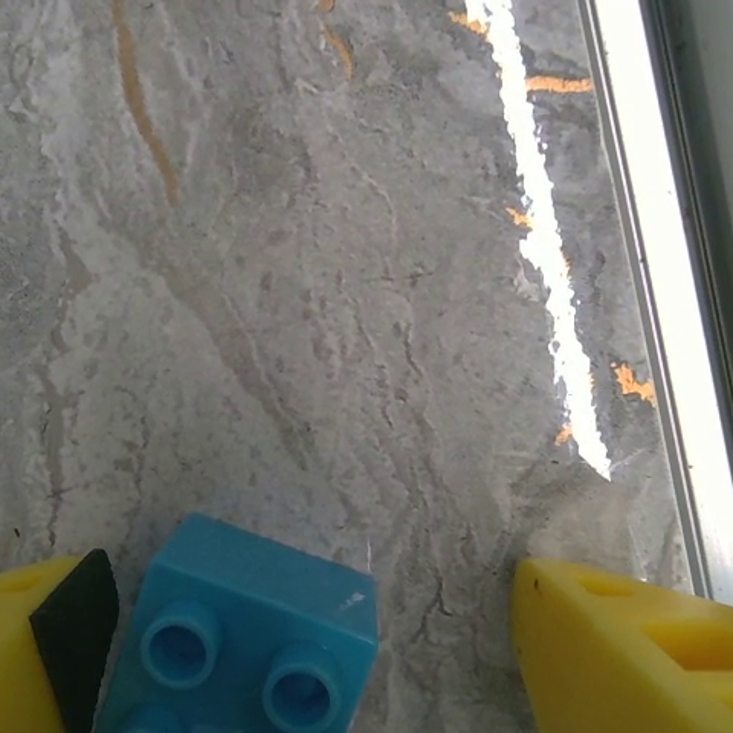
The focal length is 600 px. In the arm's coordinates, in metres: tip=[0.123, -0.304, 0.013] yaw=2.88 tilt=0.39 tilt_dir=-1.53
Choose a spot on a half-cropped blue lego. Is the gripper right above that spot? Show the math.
Half-cropped blue lego: at (238, 643)
Where the gripper would land: (307, 592)
Offset right in the picture ≈ -0.007 m
Offset up in the picture ≈ 0.001 m
Picture right, in the arm's axes = (cos(yaw), sin(yaw)) = (cos(2.88), sin(2.88)) = (-0.966, 0.259)
Picture up, in the arm's axes = (-sin(yaw), cos(yaw)) = (-0.259, -0.966)
Move = offset right × picture right + offset up × picture up = -0.007 × (-0.966, 0.259) + 0.001 × (-0.259, -0.966) = (0.007, -0.003) m
New position = tip + move = (0.123, -0.304) + (0.007, -0.003) = (0.130, -0.307) m
Distance to move = √(0.007² + (-0.003)²) = 0.008 m
Lined up (within 0.02 m)? 0.008 < 0.02, so yes
